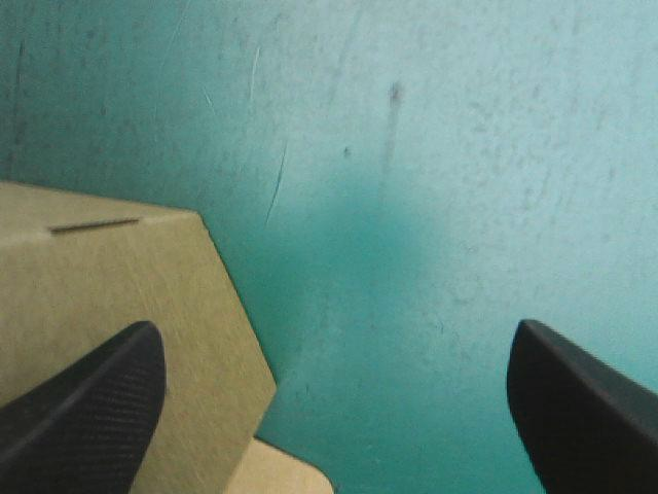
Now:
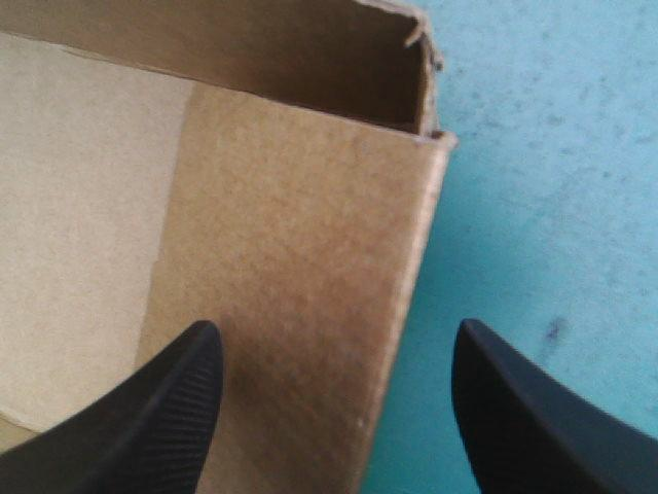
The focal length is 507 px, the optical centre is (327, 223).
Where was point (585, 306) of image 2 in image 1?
[412, 65]
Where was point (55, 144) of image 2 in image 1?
out of view
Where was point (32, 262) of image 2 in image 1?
out of view
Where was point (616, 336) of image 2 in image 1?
[438, 80]
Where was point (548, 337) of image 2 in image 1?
[394, 97]
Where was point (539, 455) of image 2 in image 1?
on the gripper
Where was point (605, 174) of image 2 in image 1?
out of view
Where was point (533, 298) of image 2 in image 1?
[376, 72]
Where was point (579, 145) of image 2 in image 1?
out of view
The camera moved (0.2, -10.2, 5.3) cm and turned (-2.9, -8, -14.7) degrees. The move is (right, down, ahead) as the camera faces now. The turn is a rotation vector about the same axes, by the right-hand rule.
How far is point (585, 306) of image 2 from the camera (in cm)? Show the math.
Match in image 1: (412, 65)
Lens distortion: small
With the camera's turn undone = (412, 65) rotated by (2.9, 8, 14.7) degrees = (532, 67)
Disparity in y = 67 - 306 = -239 px
Pixels from centre = 67 - 223 = -156 px
Depth = (focal length * move down - pixels from centre * move ahead) / disparity = (507 * (-10.2) - (-156) * 5.3) / (-239) = (-5171.4 - (-826.8)) / (-239) = -4344.6 / (-239) = 18.2 cm
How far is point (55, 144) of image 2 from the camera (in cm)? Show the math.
Match in image 1: out of view, so can't triangulate
Depth ~ 22.1 cm
